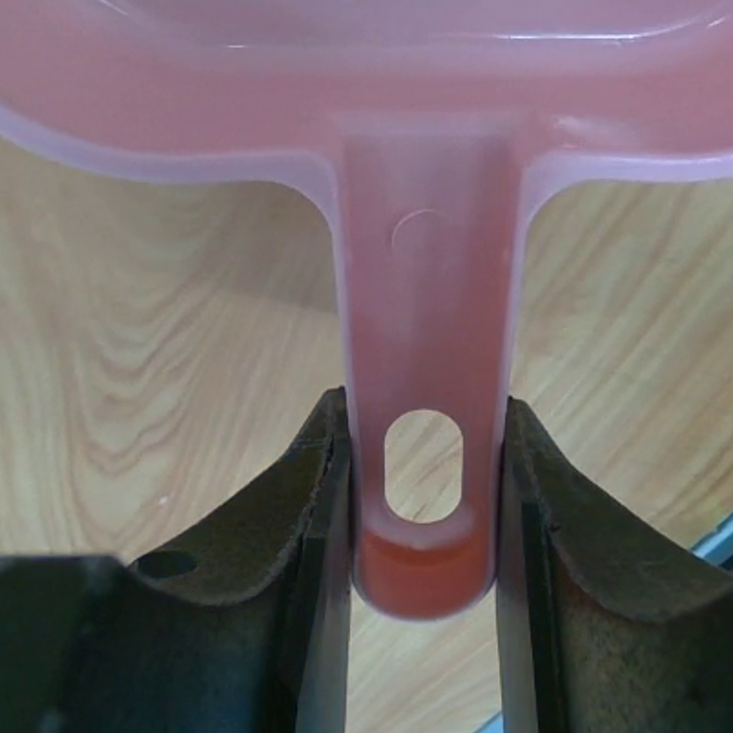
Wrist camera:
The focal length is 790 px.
Guess how far the handle at column 427, row 236 is from the lens.
A) 112 mm B) 55 mm C) 27 mm
A
Find the true width of the handle at column 427, row 236.
24 mm
Determine the distance from the handle at column 427, row 236 to the pink dustpan at column 427, row 48.
A) 32 mm B) 47 mm
A
